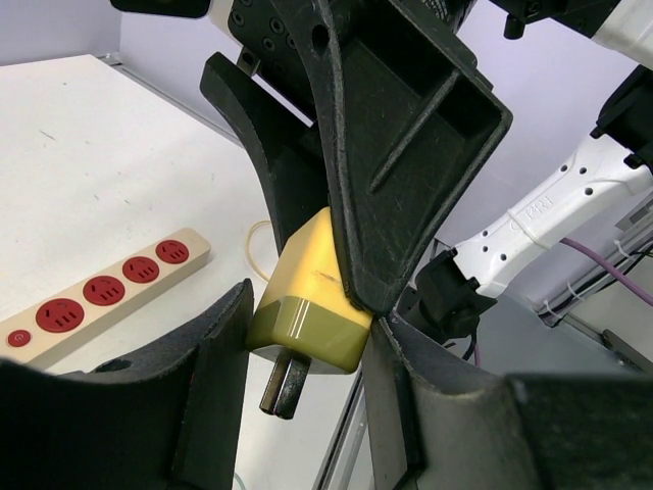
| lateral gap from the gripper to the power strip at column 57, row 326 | left by 0.231 meters |
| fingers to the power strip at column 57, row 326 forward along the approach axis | 0.084 meters |
